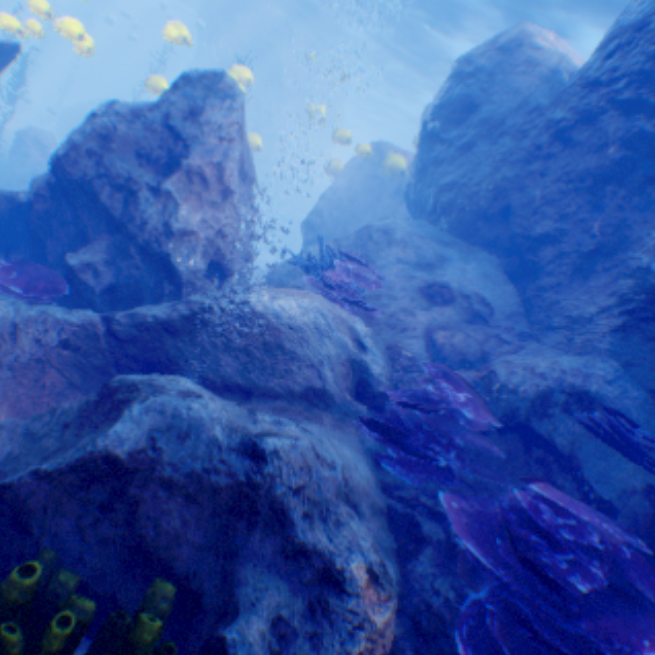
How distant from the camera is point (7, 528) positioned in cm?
406

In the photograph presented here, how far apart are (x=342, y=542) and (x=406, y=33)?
30.1 meters

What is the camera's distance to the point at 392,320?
8.87 metres

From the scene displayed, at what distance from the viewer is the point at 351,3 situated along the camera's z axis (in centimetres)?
3006

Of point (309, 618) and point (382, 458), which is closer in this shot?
point (309, 618)

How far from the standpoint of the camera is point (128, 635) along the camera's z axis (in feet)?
10.5

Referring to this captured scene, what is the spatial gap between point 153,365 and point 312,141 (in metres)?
36.8

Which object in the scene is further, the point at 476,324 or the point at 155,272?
the point at 476,324

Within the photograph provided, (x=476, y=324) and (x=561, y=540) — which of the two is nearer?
(x=561, y=540)

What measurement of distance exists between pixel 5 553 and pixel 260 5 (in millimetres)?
39404

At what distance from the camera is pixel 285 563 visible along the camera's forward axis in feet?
13.7

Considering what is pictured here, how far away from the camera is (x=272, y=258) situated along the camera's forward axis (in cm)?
3898

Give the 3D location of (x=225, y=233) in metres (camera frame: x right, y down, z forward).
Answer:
(-1.31, -1.18, 8.35)

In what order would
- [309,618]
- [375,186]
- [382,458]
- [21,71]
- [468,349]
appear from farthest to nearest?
[21,71] → [375,186] → [468,349] → [382,458] → [309,618]

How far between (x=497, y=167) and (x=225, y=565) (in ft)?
25.4

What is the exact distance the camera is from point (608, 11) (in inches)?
747

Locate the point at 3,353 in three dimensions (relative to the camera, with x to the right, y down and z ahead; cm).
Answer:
(-339, 27, 678)

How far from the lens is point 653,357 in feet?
22.6

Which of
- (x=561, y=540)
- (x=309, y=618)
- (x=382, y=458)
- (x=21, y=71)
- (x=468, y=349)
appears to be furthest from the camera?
(x=21, y=71)

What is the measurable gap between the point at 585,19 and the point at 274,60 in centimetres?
2299

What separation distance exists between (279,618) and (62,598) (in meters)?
1.26

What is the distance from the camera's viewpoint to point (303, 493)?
4345mm

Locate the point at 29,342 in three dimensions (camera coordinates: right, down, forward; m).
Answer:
(-3.15, 0.17, 6.88)
